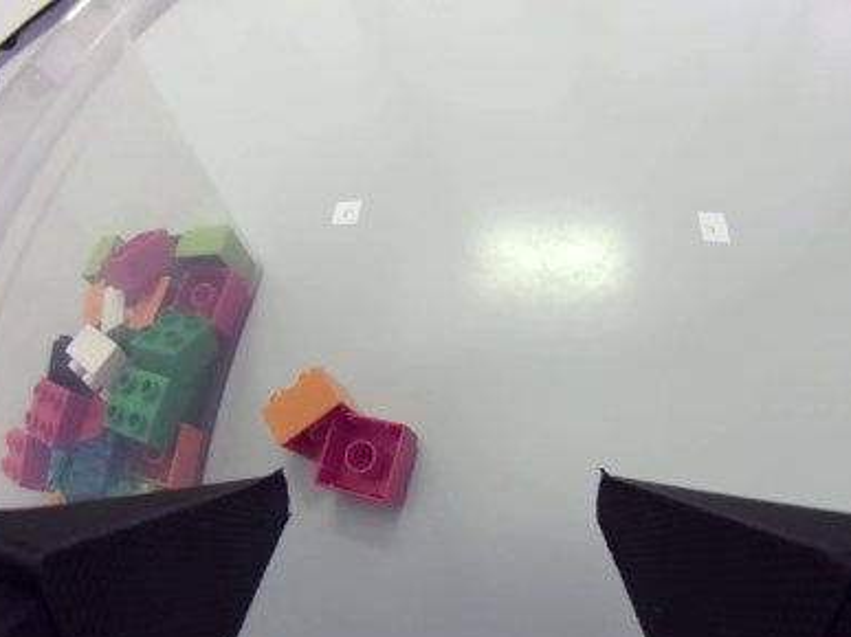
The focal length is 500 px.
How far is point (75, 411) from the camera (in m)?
0.14
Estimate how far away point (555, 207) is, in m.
0.24
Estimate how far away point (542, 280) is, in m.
0.23
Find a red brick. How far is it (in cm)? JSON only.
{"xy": [363, 457], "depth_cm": 19.7}
